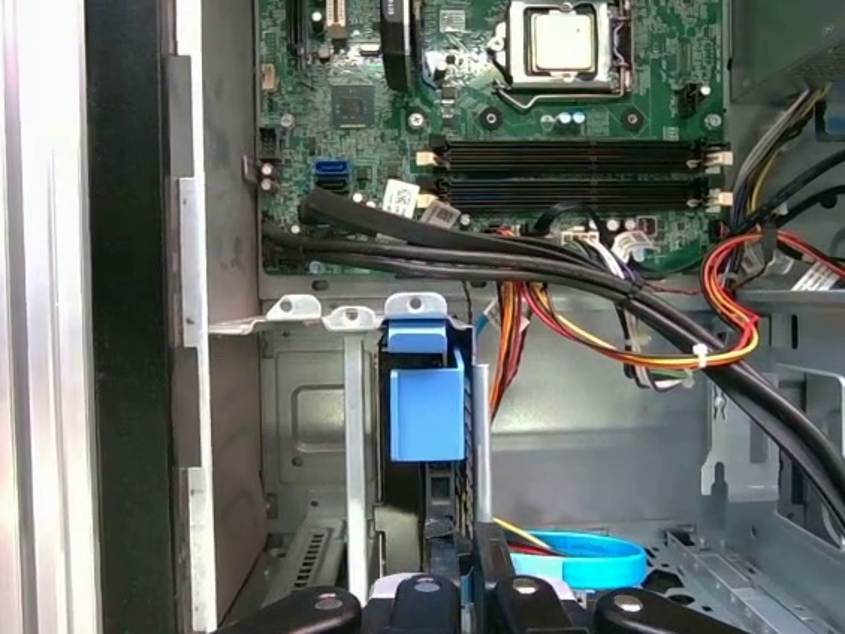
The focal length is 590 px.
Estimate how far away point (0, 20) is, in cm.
31.3
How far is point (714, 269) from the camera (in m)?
0.29
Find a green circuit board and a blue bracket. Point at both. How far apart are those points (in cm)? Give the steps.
Green circuit board: at (307, 123), depth ≈ 30.4 cm
Blue bracket: at (426, 396), depth ≈ 16.8 cm
Offset in the image plane ≈ 13.6 cm
Depth offset = 30.4 - 16.8 = 13.6 cm
Distance = sqrt(offset in the image plane^2 + depth offset^2) = sqrt(13.6^2 + 13.6^2) = 19.2 cm
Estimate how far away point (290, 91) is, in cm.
30.4
